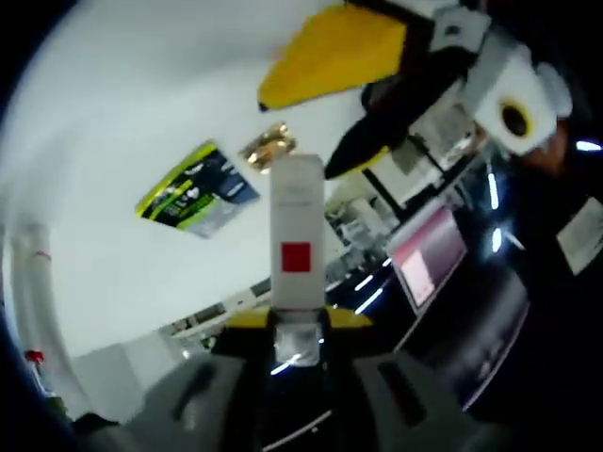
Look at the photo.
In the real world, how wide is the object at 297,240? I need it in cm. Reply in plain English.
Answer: It measures about 2.7 cm.
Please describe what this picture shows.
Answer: A wrist or gripper camera view shows a white object with a red square held in front of a white surface bearing a dark and green packet and a shiny gold-coloured item, with robotic equipment and screens in a cluttered room beyond.
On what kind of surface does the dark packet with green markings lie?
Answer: A plain white surface
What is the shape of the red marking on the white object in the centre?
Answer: The red marking is square.
